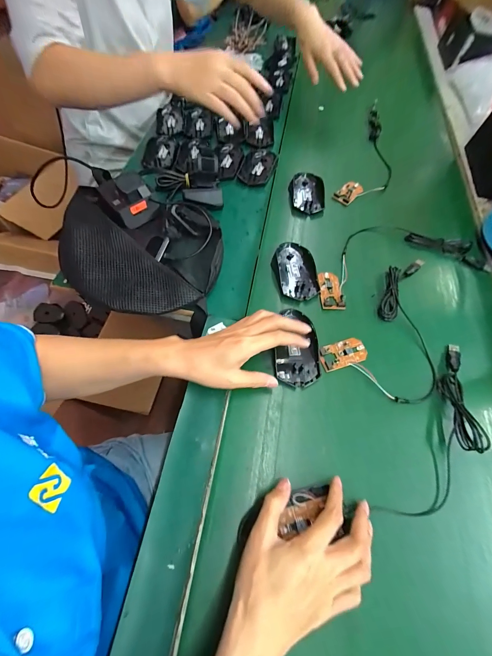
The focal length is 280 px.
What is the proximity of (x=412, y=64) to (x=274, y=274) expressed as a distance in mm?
1251

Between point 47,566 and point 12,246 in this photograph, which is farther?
point 12,246

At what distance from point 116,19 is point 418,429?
1075 millimetres

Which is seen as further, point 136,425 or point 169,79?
point 136,425

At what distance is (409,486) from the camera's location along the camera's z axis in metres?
0.328

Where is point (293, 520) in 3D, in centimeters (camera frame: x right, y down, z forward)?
(5.0, 20.2, 29.3)

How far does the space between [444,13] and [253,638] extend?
63.68 inches

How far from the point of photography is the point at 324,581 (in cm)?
24.2

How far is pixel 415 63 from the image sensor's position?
104.7cm

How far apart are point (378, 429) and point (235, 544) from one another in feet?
0.721

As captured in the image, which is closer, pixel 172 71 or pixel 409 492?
pixel 409 492

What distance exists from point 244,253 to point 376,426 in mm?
323

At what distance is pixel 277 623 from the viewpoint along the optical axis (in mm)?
222

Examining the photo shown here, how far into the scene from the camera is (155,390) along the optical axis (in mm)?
671

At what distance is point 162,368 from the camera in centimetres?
31.1

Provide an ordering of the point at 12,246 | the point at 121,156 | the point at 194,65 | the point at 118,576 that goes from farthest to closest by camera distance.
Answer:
the point at 12,246
the point at 121,156
the point at 194,65
the point at 118,576

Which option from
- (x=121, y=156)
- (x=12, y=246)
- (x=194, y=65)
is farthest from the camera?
(x=12, y=246)

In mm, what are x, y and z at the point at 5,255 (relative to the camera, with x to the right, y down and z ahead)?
(-812, -247, 917)

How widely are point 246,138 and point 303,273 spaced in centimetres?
37.1

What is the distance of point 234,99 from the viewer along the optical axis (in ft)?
1.454

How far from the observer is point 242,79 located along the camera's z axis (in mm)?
413

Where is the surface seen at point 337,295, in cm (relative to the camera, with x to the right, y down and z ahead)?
(14.5, -5.2, 43.8)

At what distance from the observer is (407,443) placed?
1.160 feet
